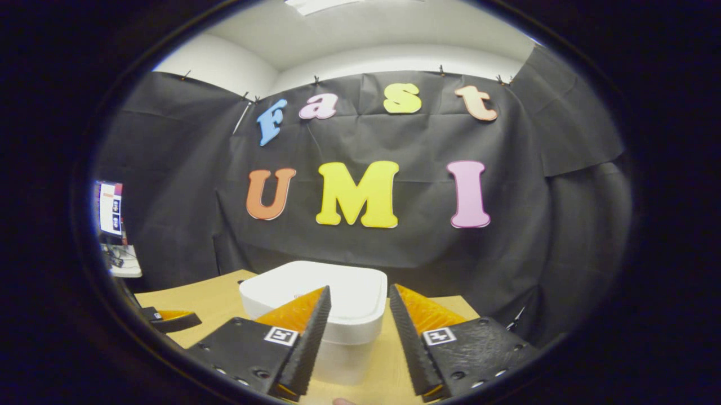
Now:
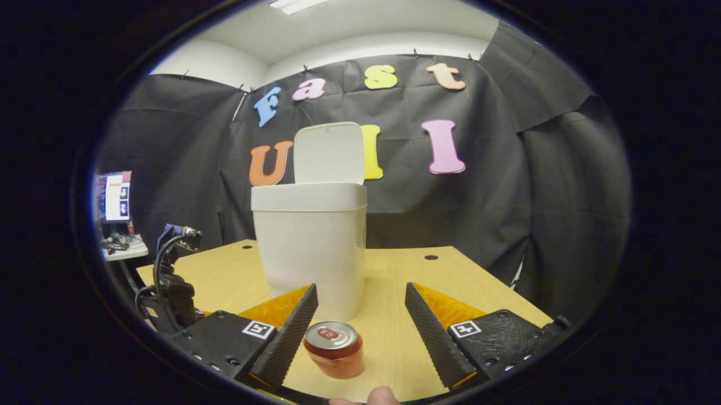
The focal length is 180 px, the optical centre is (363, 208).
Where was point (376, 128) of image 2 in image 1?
[394, 166]
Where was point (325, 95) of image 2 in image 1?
[337, 116]
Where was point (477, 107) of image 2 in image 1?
[508, 144]
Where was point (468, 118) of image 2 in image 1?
[498, 158]
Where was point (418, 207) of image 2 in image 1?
[432, 262]
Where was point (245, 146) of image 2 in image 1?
[244, 167]
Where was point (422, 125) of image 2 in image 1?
[448, 166]
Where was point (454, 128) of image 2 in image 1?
[483, 172]
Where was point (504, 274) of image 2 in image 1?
[504, 318]
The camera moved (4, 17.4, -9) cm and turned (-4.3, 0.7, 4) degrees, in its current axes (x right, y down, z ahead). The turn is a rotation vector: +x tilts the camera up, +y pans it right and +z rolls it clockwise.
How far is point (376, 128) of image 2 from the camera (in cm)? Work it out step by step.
In image 1: (394, 166)
Lens distortion: too large to triangulate
Estimated depth ≈ 77.4 cm
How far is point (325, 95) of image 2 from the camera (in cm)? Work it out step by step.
In image 1: (337, 116)
Lens distortion: too large to triangulate
Estimated depth ≈ 83.3 cm
